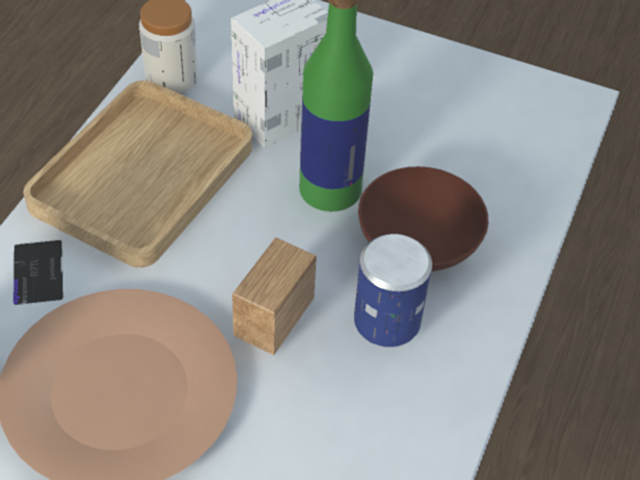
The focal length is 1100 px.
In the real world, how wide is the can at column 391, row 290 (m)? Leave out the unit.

0.07

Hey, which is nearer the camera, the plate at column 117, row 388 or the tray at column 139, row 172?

plate

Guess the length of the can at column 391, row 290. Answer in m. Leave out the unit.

0.13

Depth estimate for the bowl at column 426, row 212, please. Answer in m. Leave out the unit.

1.31

